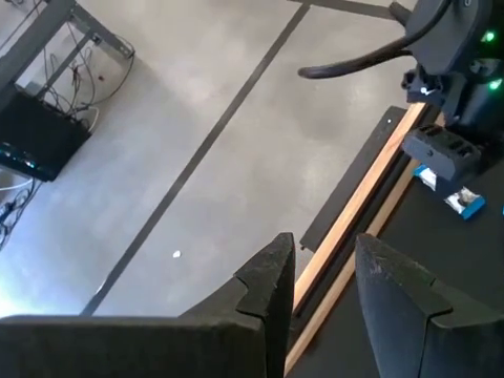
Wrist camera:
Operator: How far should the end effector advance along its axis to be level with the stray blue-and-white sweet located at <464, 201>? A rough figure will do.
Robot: Roughly 0.29 m
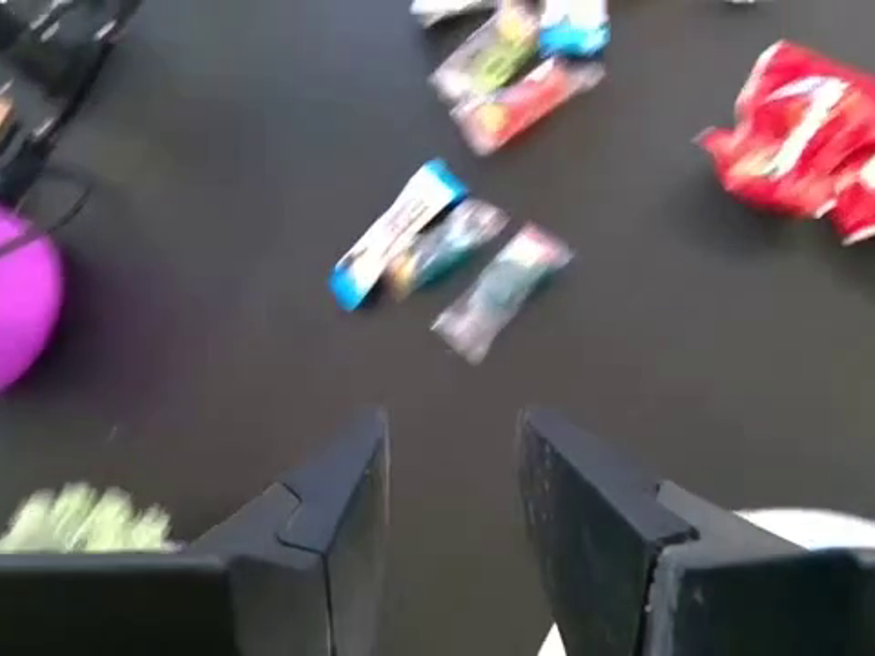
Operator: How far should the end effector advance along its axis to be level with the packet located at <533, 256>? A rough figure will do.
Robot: Roughly 0.21 m
